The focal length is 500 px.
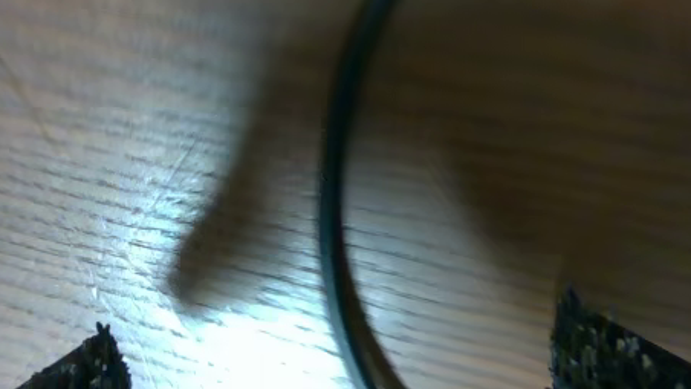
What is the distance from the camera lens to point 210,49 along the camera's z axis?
0.093 m

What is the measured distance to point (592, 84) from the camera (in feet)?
0.293

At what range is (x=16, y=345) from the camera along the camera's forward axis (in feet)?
0.394

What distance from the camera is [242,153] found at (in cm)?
9.9

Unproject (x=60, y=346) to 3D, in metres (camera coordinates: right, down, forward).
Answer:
(-0.070, 0.037, 0.119)

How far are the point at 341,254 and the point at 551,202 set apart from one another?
1.67 inches

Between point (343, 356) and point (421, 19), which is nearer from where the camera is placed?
point (421, 19)

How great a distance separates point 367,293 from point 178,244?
0.139ft

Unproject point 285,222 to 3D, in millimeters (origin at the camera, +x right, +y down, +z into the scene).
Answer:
(-13, 6, 103)

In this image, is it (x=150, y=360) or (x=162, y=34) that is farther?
(x=150, y=360)

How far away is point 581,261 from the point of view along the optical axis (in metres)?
0.100

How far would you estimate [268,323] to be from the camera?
0.365ft

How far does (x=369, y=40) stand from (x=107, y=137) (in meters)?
0.057

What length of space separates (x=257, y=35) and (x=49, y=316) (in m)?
0.084

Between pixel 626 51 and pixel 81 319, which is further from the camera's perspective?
pixel 81 319

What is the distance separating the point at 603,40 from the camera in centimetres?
8.7

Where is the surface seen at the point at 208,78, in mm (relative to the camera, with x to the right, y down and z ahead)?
(-27, -22, 95)

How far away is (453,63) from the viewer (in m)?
0.090

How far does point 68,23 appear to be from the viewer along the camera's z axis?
0.093 metres

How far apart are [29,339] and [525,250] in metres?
0.118
